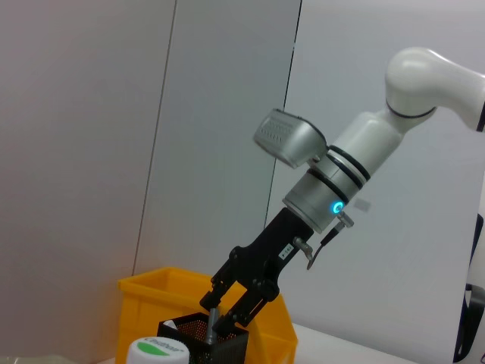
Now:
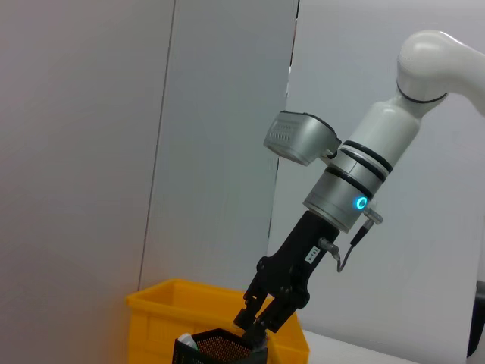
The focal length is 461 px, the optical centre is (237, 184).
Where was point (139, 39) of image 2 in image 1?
[142, 32]
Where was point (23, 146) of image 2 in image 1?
[26, 130]
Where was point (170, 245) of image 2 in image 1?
[165, 234]
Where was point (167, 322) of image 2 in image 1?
[158, 306]
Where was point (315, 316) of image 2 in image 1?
[306, 311]
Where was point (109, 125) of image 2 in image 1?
[109, 114]
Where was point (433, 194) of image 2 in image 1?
[425, 195]
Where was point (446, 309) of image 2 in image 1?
[434, 308]
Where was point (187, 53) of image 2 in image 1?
[189, 47]
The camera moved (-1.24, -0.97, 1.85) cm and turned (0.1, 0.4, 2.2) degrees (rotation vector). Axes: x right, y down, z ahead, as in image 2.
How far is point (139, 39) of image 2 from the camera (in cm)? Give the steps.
Same point in image 1: (142, 32)
Lens distortion: small
With the camera's turn undone = (142, 32) rotated by (-0.1, -0.4, -2.2) degrees = (133, 36)
Parallax in x = 133 - 139 = -6 px, too small to triangulate
Depth by eye ≈ 58.4 cm
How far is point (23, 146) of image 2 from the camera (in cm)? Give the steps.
Same point in image 1: (26, 130)
Lens distortion: small
With the camera's turn undone = (26, 130) rotated by (-0.1, -0.4, -2.2) degrees = (20, 139)
Parallax in y = 139 - 146 = -7 px, too small to triangulate
Depth by eye ≈ 46.2 cm
